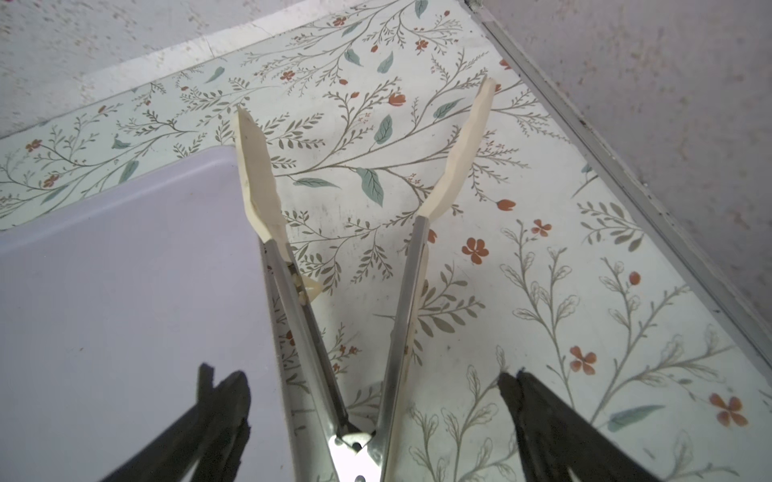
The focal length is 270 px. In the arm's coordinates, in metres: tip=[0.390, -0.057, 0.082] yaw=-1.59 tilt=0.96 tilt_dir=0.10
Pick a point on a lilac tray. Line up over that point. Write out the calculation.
Lilac tray: pixel (132, 278)
Where the gripper would land: (395, 388)
Offset right in the image ≈ -0.203 m
Offset up in the image ≈ 0.070 m
Image right, in the arm's axes = (cos(yaw), sin(yaw)) = (cos(-1.59), sin(-1.59)) = (-0.019, -1.000)
Image up, in the arm's axes = (-sin(yaw), cos(yaw)) = (1.000, -0.019)
Move = offset right * image right + offset up * image up = -0.203 * (-0.019, -1.000) + 0.070 * (1.000, -0.019) = (0.074, 0.202) m
Goal = tip + move = (0.390, -0.057) + (0.074, 0.202) = (0.464, 0.145) m
Length of the move = sqrt(0.074^2 + 0.202^2) = 0.215 m
Lined up before moving (within 0.02 m)? 0.215 >= 0.02, so no
